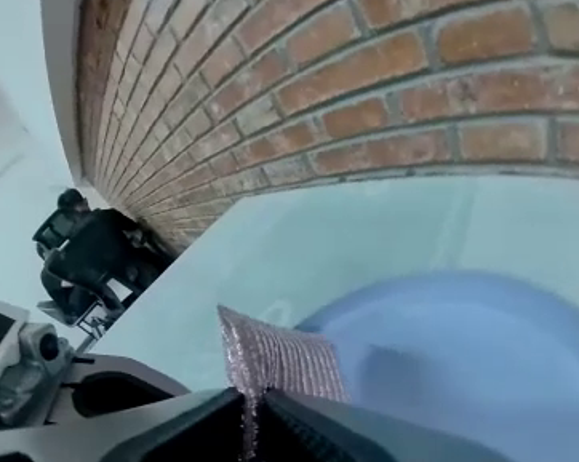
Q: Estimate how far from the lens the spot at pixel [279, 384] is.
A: about 0.102 metres
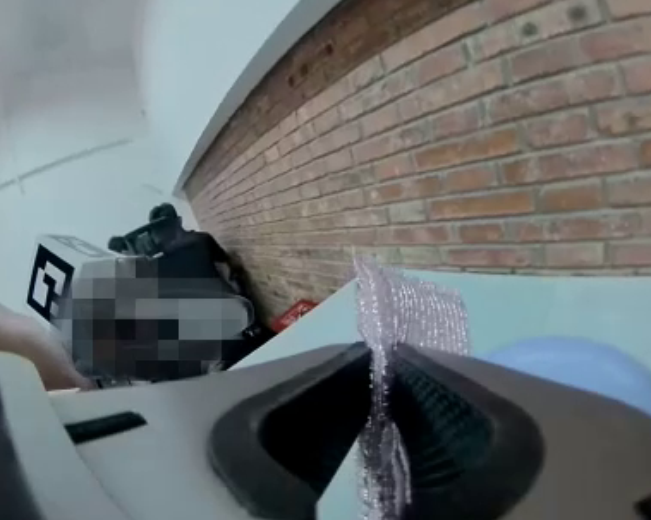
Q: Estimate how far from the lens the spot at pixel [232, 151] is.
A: about 1.227 metres
